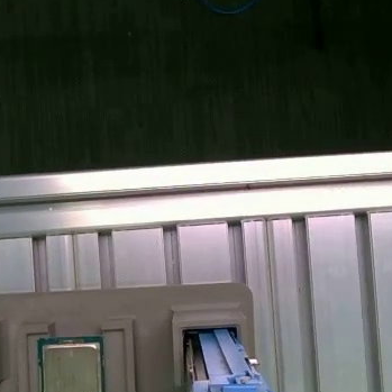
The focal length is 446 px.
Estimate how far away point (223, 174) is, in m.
0.273
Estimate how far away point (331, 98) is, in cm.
111.1
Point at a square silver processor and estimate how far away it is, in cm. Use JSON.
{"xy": [70, 369], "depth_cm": 24.6}
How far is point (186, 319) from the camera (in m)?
0.229
